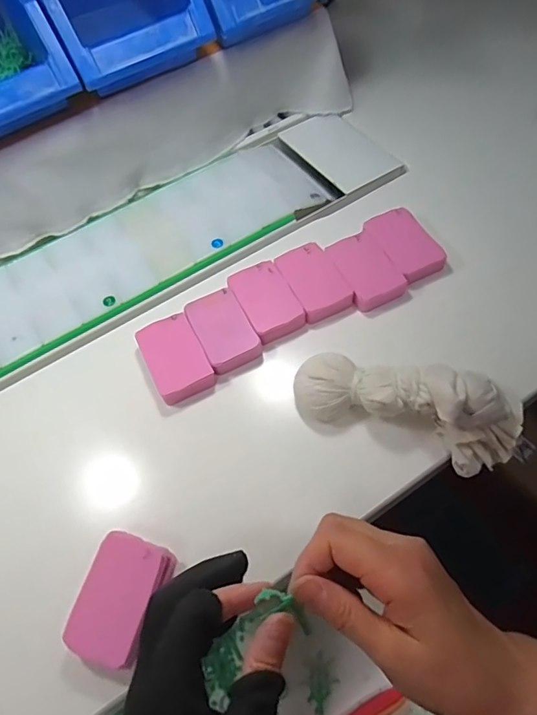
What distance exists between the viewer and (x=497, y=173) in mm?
666

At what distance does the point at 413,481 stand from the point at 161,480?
471mm

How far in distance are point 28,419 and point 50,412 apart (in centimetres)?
2.9

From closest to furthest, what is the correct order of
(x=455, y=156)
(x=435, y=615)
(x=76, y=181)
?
(x=435, y=615) → (x=76, y=181) → (x=455, y=156)

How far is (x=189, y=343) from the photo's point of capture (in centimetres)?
40.4

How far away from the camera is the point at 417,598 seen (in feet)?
0.765

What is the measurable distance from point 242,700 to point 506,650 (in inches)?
5.25

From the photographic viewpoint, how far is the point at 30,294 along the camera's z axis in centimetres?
45.3

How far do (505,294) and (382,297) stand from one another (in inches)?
17.05

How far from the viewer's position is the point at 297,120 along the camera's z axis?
57.6 cm

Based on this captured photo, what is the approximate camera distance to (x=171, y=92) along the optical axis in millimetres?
467

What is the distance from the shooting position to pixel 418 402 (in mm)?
339

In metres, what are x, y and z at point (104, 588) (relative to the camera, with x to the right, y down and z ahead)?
(-0.103, 0.145, 0.307)

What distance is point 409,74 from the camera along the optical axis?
720mm

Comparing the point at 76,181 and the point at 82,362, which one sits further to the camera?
the point at 82,362

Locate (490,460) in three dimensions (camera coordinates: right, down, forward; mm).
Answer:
(157, 73, 345)

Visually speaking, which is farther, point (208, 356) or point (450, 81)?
point (450, 81)

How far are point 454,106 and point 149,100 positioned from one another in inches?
17.75

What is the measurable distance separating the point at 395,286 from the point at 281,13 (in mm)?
284

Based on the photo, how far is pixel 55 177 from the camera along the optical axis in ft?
1.499

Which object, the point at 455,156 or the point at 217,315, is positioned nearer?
the point at 217,315

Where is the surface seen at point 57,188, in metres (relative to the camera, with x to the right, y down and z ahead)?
(-0.200, -0.160, 0.464)

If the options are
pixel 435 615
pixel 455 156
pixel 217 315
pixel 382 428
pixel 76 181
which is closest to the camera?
pixel 435 615
